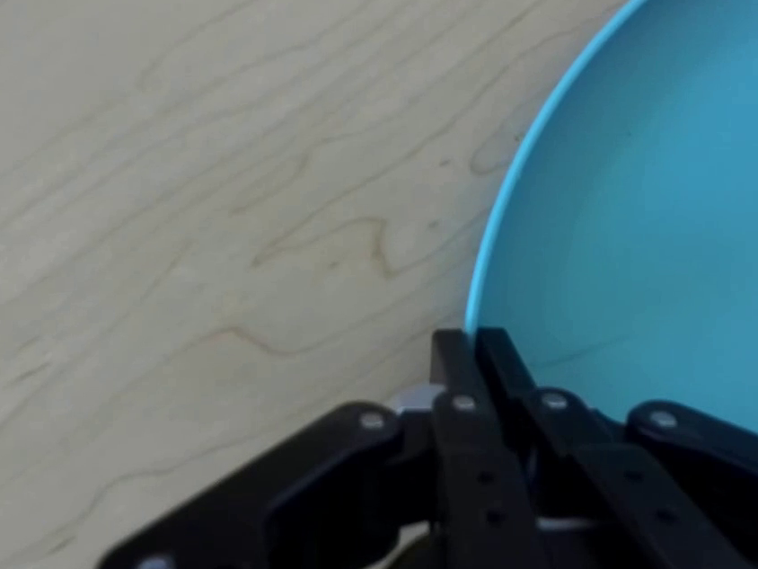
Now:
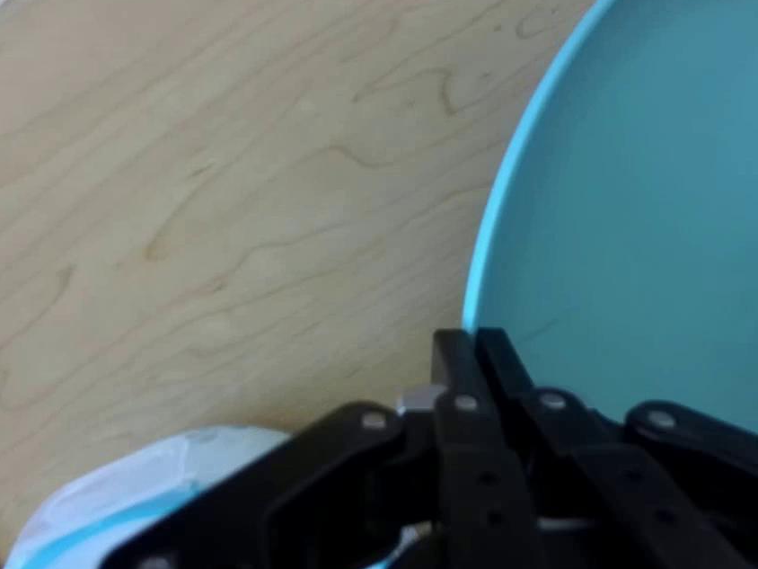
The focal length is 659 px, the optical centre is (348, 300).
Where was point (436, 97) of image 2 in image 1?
[368, 255]
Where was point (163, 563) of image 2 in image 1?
on the gripper
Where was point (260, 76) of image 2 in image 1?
[116, 238]
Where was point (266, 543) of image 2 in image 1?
on the gripper
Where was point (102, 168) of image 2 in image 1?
out of view
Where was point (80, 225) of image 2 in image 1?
out of view
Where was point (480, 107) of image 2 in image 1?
[431, 266]
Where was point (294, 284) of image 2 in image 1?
hidden
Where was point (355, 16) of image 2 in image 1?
[247, 153]
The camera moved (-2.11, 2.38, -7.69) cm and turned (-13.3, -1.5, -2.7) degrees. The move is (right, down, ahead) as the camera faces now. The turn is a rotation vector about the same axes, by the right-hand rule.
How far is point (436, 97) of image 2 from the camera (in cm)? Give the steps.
Same point in image 1: (368, 255)
Lens distortion: small
Without the rotation = (368, 255) rotated by (13.3, 1.5, 2.7) degrees = (393, 97)
Parallax in x = 393 − 436 = -43 px
Pixels from centre = 393 − 348 = 45 px
Depth = (focal length × move right − pixels from centre × move ahead) / parallax = (659 × (-2.11) − 45 × (-7.69)) / (-43) = (-1390.49 − (-346.05)) / (-43) = -1044.44 / (-43) = 24.3 cm
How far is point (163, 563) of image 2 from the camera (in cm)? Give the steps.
Same point in image 1: it moves with the camera, so can't triangulate
Depth ≈ 8.6 cm
